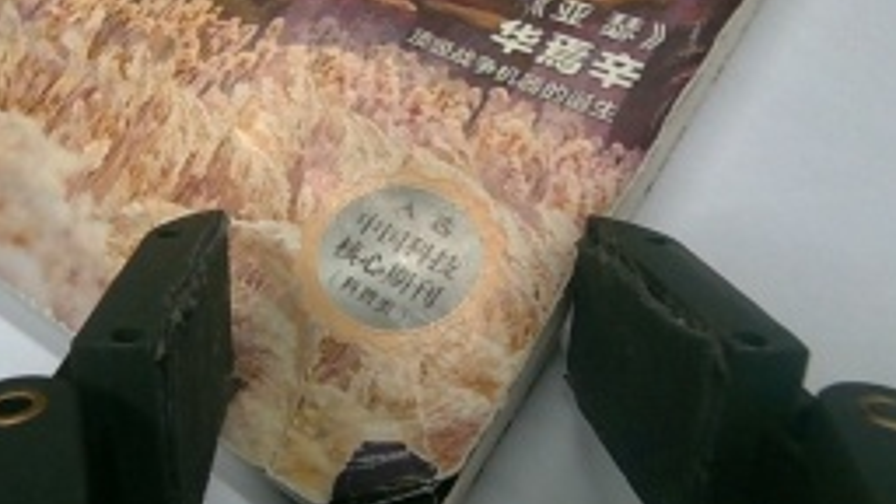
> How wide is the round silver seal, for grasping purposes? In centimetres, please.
I'd put it at 2.1 centimeters.
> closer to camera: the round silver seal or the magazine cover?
Looks like the round silver seal.
